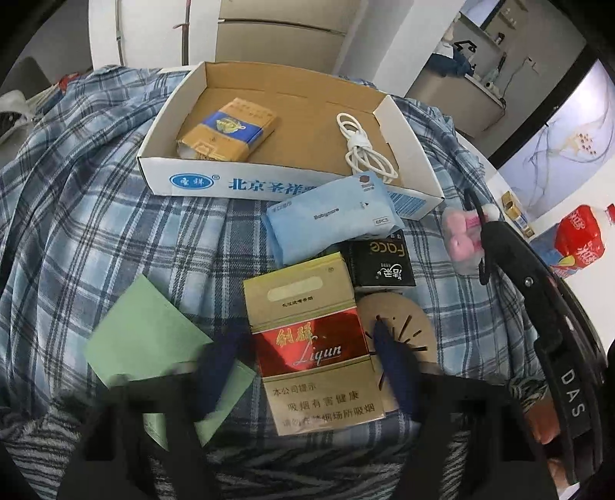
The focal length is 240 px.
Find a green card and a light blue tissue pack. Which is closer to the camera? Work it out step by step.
Green card: pixel (144, 335), depth ~ 10.3 cm
Light blue tissue pack: pixel (344, 209), depth ~ 13.3 cm
Compare the depths: 10.3 < 13.3
Closer to the camera: green card
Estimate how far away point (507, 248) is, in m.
0.088
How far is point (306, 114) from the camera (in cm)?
23.3
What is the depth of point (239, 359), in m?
0.100
